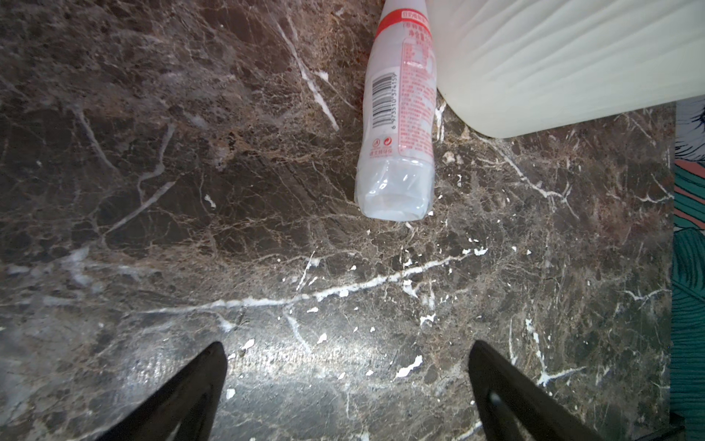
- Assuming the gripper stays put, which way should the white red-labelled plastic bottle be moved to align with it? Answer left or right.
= left
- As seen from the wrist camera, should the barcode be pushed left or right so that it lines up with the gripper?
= left
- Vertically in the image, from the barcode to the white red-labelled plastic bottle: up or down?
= down
